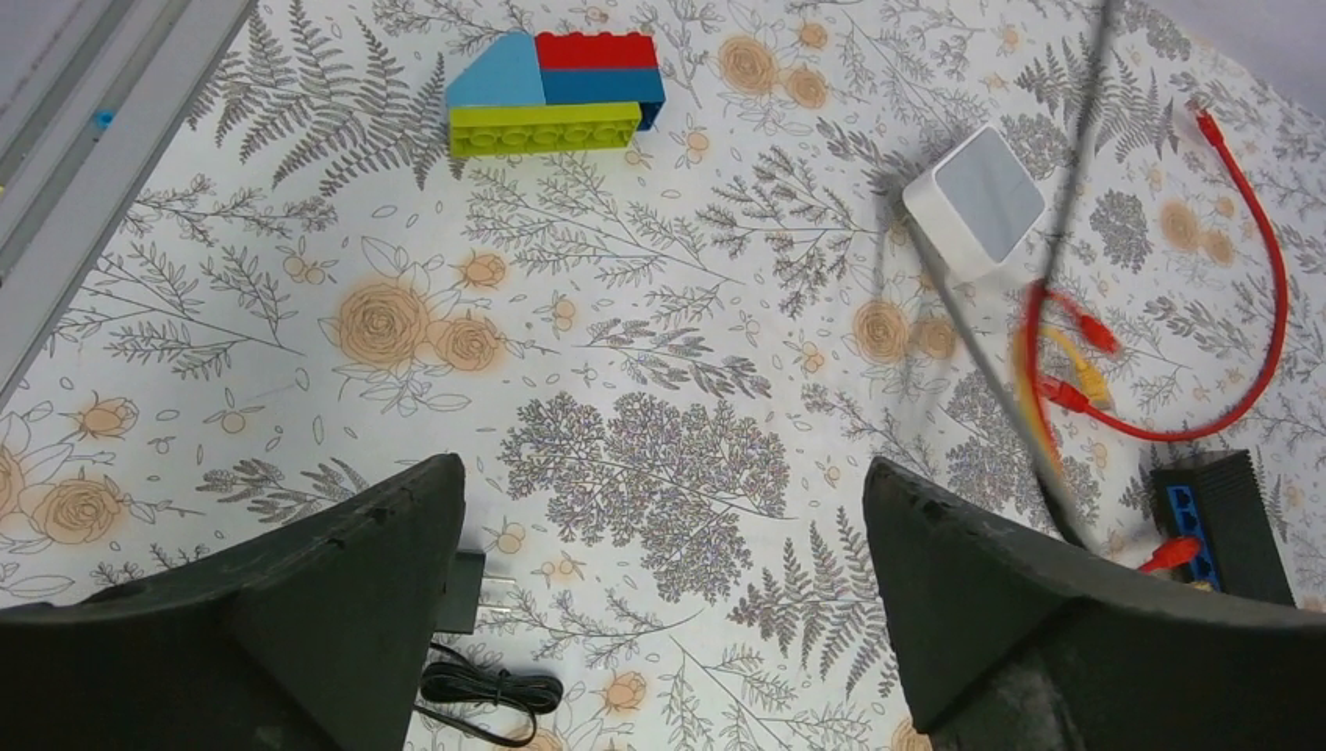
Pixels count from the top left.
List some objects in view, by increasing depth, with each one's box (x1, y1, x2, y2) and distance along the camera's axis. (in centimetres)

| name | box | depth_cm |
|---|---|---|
| black power adapter | [414, 551, 564, 748] | 29.3 |
| black coiled cable | [414, 641, 564, 748] | 29.4 |
| toy building block | [450, 103, 641, 158] | 32.9 |
| toy building block | [446, 33, 547, 110] | 33.0 |
| toy building block | [535, 33, 658, 70] | 34.4 |
| toy building block | [541, 69, 665, 130] | 35.2 |
| white square box | [904, 124, 1046, 283] | 40.5 |

